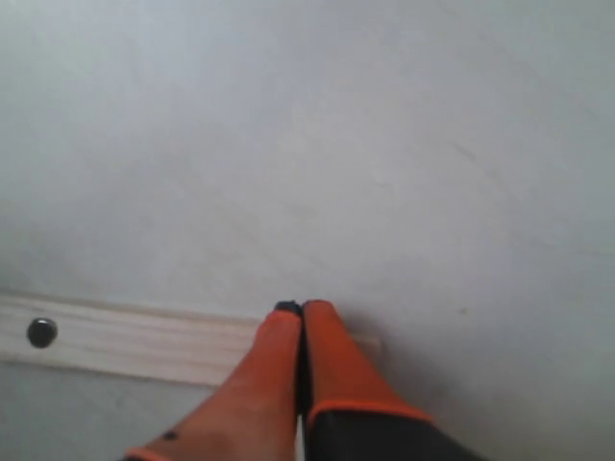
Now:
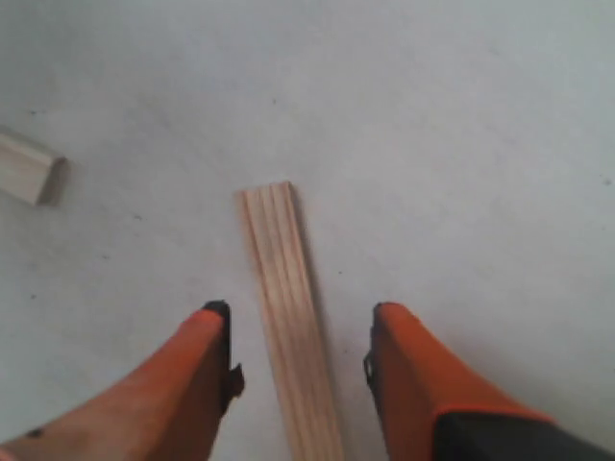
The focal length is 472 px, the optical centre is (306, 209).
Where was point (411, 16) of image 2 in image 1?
out of view
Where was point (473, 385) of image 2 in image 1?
on the gripper
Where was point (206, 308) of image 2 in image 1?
on the gripper
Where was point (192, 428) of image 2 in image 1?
on the gripper
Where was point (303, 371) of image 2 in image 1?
out of view
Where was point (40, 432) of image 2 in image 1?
on the gripper
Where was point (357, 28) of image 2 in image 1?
out of view
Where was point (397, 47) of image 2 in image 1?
out of view
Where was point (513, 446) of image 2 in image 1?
on the gripper
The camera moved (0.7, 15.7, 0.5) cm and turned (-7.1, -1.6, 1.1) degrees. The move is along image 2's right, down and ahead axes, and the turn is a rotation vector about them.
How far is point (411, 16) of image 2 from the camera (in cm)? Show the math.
Same point in image 1: out of view, so can't triangulate
Depth by eye ~ 14.3 cm
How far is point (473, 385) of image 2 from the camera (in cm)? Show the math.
Same point in image 1: it moves with the camera, so can't triangulate
Depth by eye ~ 8.0 cm
